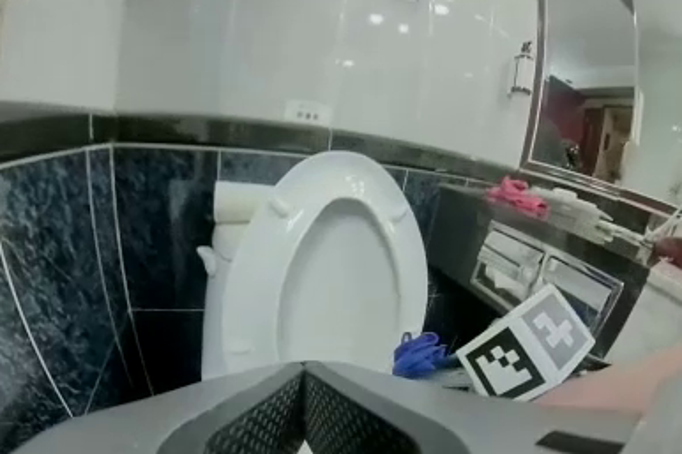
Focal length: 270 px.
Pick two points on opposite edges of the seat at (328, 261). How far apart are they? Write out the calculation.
Real span ≈ 39.0 cm
Edges: (205, 268), (424, 257)
Apparent span = √((424 − 205)² + (268 − 257)²) = 219 px
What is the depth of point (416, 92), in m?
0.587
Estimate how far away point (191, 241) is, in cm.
58.1
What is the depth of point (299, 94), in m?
0.529
